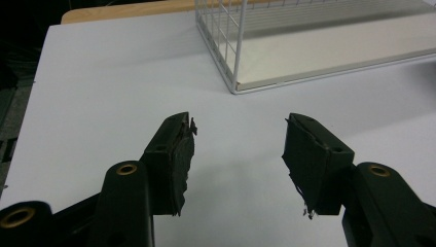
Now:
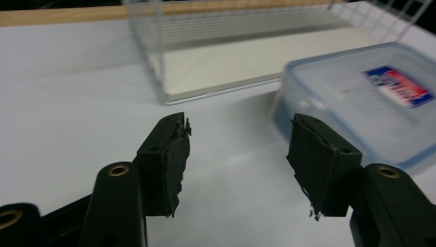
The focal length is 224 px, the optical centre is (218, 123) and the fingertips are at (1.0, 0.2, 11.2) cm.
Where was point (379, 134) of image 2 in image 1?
out of view
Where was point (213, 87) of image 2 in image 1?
[281, 78]
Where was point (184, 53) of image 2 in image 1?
[251, 42]
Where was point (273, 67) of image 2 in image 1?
[342, 58]
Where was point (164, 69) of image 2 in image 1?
[238, 58]
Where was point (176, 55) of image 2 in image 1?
[245, 44]
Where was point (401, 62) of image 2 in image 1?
out of view
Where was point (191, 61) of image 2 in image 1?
[259, 50]
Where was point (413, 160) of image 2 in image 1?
out of view
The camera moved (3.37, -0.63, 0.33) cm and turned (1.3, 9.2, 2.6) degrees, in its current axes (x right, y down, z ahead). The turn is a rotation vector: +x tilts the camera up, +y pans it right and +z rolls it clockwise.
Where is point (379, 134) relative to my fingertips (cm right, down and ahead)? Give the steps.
Match in image 1: out of view, so can't triangulate
Estimated depth ≈ 15.8 cm
Right of the camera = (x - centre x) · depth / focal length = (379 - 218) · 15.8 / 224 = 11.4 cm
Down from the camera = (y - centre y) · depth / focal length = (134 - 123) · 15.8 / 224 = 0.8 cm
Offset = (right, down, depth) - fingertips = (11.4, 0.8, 15.8) - (1.0, 0.2, 11.2) = (10.4, 0.6, 4.6) cm
Is that point where the fingertips would close? no
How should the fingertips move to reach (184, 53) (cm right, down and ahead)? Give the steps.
Match in image 1: (251, 42)
Lens distortion: small
Corrected for the turn = (251, 42) rotated by (-1.3, -9.2, -2.6) degrees = (211, 48)
Disparity in x = 211 - 184 = 27 px
Pixels from centre = 211 - 218 = -7 px
Depth = (focal length · move right - pixels from centre · move ahead) / disparity = (224 · 3.37 - (-7) · 0.33) / 27 = (754.88 - (-2.31)) / 27 = 757.19 / 27 = 28.0 cm
Right of the camera ≈ -4.2 cm
Down from the camera ≈ -8.9 cm
Offset = (right, down, depth) - fingertips = (-4.2, -8.9, 28.0) - (1.0, 0.2, 11.2) = (-5.2, -9.1, 16.8) cm
Is that point where the fingertips would close? no
